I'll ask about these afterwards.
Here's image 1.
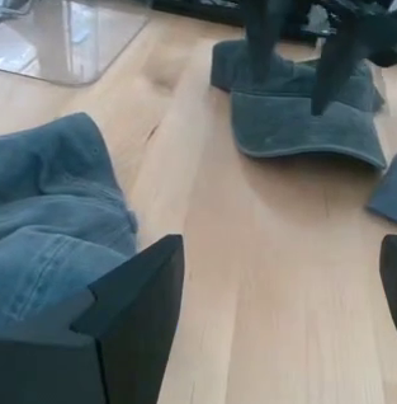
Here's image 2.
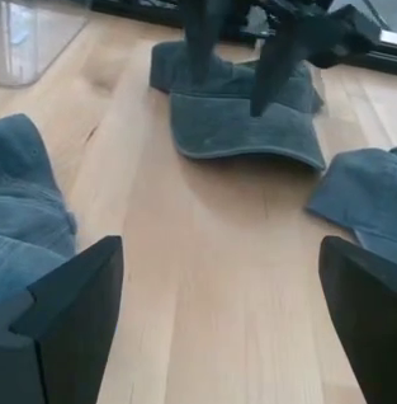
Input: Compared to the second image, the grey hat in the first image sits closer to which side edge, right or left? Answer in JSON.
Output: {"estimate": "right"}
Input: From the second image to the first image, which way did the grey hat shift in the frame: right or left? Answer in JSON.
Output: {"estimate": "right"}
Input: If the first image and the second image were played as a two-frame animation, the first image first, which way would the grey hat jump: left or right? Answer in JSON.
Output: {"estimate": "left"}
